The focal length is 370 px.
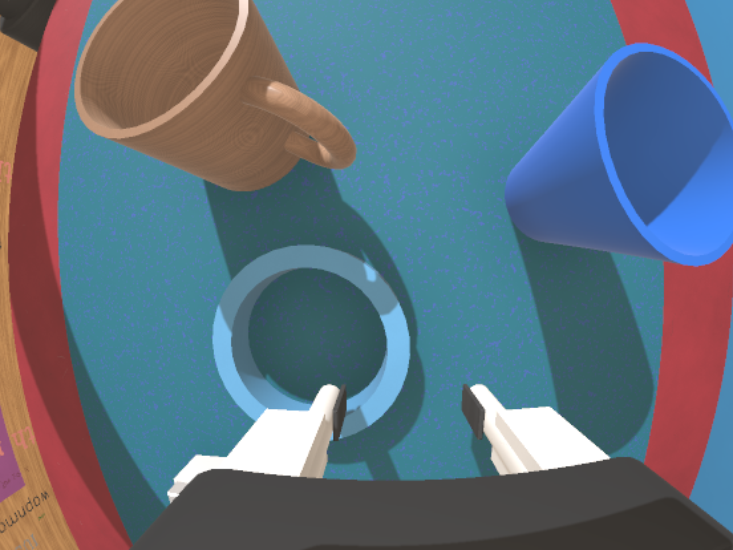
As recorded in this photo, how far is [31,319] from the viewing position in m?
0.203

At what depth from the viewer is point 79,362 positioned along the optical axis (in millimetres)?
201

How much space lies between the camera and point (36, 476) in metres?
0.351

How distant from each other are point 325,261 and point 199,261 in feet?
0.264

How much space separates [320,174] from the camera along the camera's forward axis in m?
0.188

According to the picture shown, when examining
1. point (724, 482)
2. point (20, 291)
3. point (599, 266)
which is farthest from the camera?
point (724, 482)

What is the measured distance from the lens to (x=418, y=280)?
188 millimetres

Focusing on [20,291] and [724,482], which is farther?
[724,482]

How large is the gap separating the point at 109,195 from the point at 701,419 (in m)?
0.451

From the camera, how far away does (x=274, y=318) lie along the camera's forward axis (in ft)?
0.630

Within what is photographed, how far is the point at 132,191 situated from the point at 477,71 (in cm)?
21.7

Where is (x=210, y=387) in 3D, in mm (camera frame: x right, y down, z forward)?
(-92, 65, 196)

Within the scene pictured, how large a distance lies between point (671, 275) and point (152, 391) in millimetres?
341

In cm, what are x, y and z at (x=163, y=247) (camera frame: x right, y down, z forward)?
(-11.9, -1.7, 19.4)

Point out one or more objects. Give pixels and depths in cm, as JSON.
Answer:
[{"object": "mug", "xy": [217, 117], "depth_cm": 10.3}, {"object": "cup", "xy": [652, 158], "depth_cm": 11.7}]

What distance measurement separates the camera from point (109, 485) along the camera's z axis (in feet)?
0.673

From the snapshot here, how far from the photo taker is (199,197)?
0.191 m
